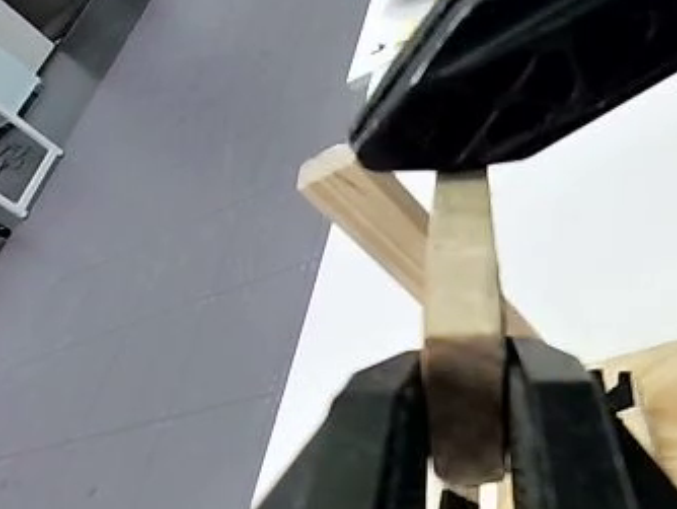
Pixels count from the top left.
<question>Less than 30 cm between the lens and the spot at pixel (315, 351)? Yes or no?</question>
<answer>No</answer>
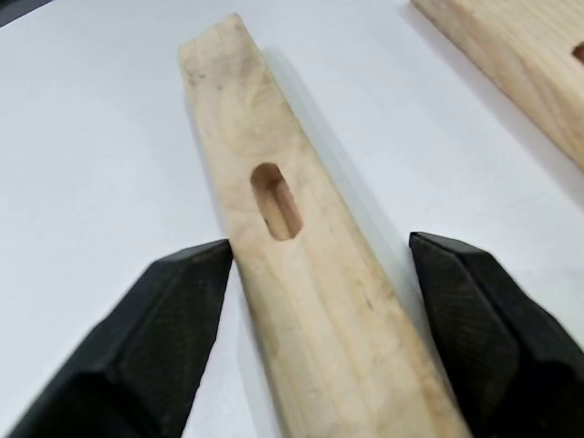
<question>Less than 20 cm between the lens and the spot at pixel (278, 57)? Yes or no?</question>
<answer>Yes</answer>
